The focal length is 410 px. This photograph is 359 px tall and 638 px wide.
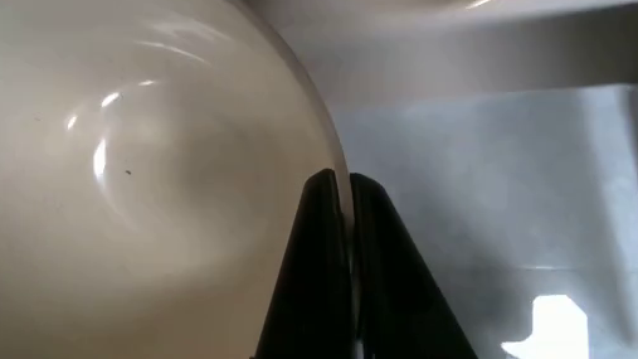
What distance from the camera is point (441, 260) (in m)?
0.614

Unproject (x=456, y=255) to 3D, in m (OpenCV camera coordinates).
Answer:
(0.203, 0.112, 0.608)

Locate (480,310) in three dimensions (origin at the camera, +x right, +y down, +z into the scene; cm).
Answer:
(24.2, 19.7, 61.3)

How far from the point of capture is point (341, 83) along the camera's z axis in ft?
1.663

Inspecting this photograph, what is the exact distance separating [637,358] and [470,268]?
0.855 ft

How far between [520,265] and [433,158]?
19.8 centimetres

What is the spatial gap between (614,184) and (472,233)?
195 mm

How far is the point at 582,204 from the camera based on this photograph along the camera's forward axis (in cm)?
56.5

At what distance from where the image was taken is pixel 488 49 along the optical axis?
0.470 m

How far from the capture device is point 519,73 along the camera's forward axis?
467 millimetres

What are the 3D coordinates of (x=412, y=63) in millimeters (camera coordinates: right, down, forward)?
(108, -134, 484)

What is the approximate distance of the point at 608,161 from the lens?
1.820 feet

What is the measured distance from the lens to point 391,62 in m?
0.490

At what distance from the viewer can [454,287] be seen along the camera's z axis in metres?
0.615

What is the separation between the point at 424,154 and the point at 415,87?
0.466 ft

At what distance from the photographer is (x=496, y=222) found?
59.0 centimetres

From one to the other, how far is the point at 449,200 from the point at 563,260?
6.95 inches

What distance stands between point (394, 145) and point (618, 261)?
346 mm
